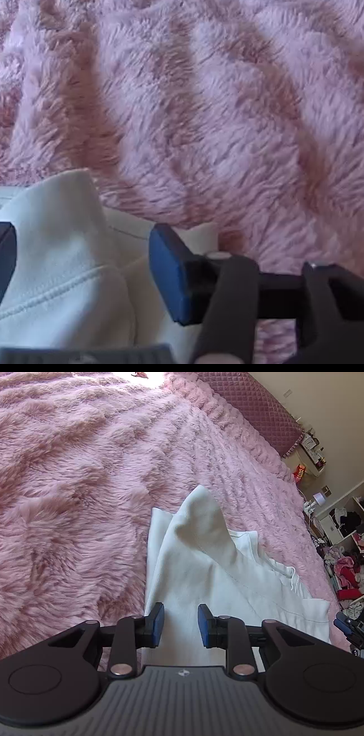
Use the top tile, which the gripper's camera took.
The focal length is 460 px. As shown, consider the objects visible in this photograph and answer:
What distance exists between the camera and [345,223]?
8.02 inches

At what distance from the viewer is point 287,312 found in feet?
0.308

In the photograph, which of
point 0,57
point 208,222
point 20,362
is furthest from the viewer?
point 0,57

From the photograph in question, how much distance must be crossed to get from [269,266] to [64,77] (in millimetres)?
239

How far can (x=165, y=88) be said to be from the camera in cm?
31.7

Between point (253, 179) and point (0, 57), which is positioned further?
point (0, 57)

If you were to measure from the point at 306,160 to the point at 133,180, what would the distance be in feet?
0.312

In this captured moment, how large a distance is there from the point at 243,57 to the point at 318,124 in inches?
3.85

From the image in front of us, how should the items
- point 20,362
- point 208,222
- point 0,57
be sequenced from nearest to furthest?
point 20,362, point 208,222, point 0,57

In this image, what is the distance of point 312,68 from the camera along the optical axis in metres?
0.286

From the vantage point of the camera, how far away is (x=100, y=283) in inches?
6.90

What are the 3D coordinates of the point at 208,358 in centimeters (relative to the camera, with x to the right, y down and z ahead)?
(0.5, 2.6, 6.5)

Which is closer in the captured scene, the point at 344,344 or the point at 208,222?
the point at 344,344

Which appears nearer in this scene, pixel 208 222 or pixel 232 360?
pixel 232 360

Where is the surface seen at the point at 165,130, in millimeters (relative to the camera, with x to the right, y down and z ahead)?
(-10, -31, 282)

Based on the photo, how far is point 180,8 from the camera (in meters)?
0.410

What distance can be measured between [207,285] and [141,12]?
376 millimetres

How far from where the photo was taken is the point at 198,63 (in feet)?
1.087

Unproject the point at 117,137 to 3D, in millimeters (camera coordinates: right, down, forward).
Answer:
(-41, -28, 292)

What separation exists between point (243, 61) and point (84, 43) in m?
0.165

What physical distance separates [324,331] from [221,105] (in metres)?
0.227

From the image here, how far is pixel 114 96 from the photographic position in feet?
1.069

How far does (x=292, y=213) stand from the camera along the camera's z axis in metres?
0.213
